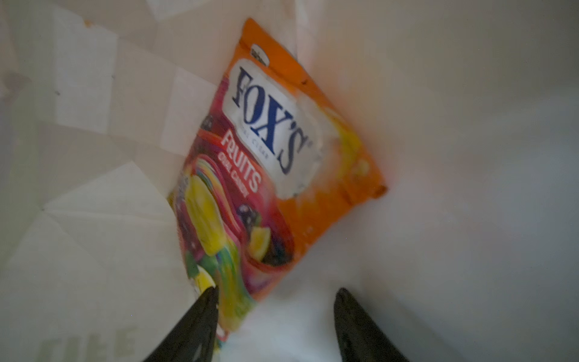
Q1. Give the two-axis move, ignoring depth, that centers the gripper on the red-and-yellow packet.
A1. Adjust 0.2 cm right and 6.0 cm up.

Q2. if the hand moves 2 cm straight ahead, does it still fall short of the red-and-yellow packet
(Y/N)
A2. Y

